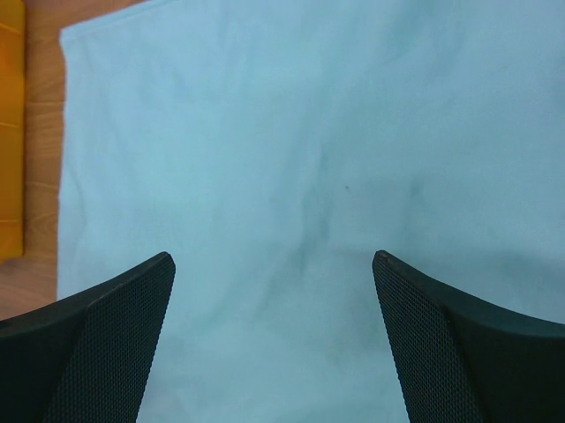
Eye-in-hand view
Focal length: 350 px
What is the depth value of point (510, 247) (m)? 0.193 m
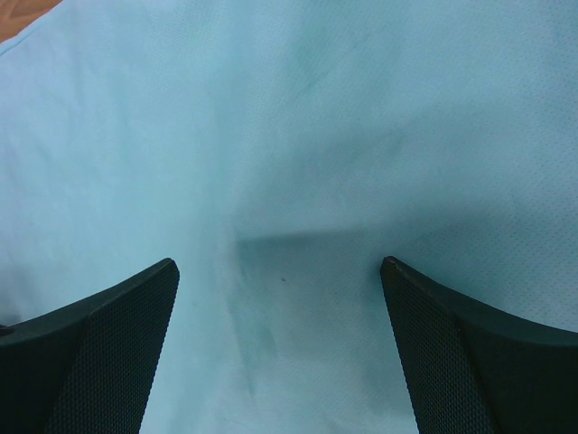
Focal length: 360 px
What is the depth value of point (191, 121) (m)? 0.187 m
